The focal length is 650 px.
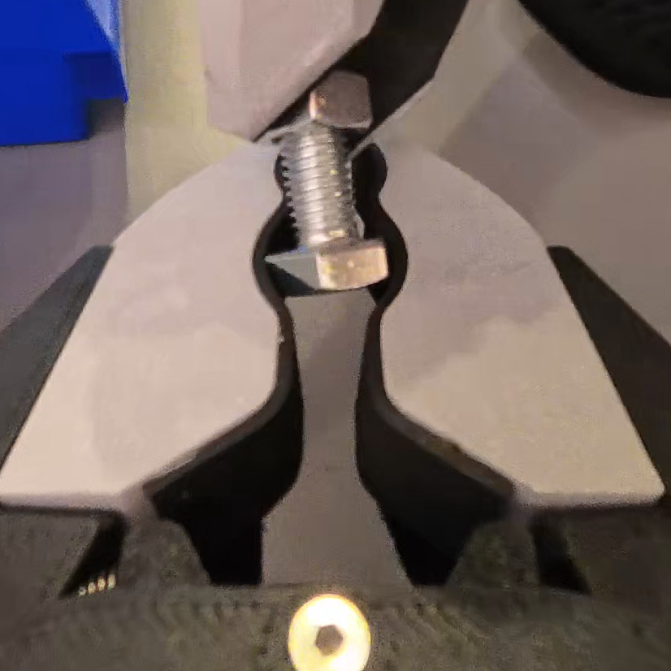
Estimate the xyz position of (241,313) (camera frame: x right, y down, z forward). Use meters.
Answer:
(-0.012, -0.004, 0.084)

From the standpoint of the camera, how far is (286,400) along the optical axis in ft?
0.247

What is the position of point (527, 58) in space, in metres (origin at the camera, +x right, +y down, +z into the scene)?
(0.095, -0.137, 0.299)

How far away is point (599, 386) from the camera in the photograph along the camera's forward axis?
0.252ft

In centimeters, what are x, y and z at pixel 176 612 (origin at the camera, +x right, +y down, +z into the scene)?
(-1.2, 2.0, 5.7)

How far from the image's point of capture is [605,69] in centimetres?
29.3

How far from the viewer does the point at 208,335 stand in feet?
0.267

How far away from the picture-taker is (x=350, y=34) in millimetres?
72

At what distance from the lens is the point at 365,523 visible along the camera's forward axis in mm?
204

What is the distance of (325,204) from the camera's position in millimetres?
87

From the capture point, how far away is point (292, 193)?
0.295 ft

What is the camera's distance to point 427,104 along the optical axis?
0.908 ft
